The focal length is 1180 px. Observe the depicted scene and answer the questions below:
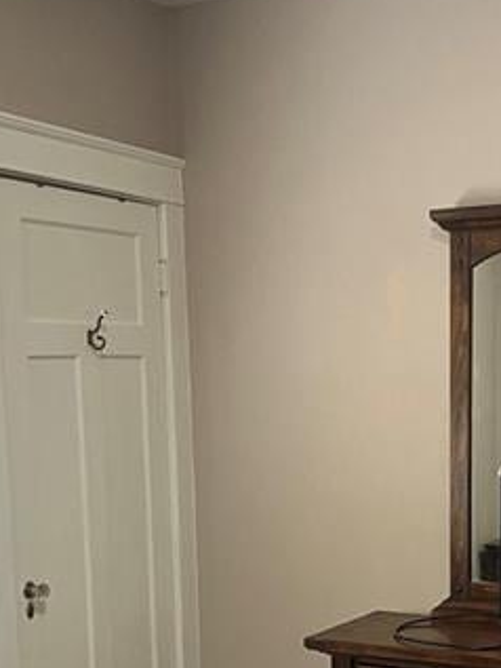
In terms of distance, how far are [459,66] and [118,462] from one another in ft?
5.34

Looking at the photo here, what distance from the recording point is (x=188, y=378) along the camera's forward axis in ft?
13.6

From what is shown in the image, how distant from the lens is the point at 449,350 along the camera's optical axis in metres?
3.60

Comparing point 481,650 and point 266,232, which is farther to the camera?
point 266,232

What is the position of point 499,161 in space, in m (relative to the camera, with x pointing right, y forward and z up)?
(0.74, 3.57, 0.51)

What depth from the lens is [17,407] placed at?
137 inches

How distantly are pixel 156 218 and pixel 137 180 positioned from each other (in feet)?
0.54

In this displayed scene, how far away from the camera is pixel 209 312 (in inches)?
163

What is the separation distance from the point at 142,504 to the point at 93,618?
1.42 ft

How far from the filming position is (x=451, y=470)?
3561 millimetres

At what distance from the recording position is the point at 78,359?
147 inches

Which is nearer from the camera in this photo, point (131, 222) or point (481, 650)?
point (481, 650)

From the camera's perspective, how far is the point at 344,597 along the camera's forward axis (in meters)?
3.80

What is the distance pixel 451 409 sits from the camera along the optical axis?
3.57 metres

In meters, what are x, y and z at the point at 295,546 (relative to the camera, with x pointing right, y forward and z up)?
(0.15, 3.91, -0.71)

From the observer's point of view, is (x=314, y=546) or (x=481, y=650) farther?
(x=314, y=546)

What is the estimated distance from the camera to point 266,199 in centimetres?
402

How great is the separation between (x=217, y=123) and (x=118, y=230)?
537 millimetres

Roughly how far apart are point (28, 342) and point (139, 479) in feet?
2.21

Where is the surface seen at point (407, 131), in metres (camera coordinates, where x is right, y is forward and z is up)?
(0.49, 3.74, 0.62)

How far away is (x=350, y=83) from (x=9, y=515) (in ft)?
5.61
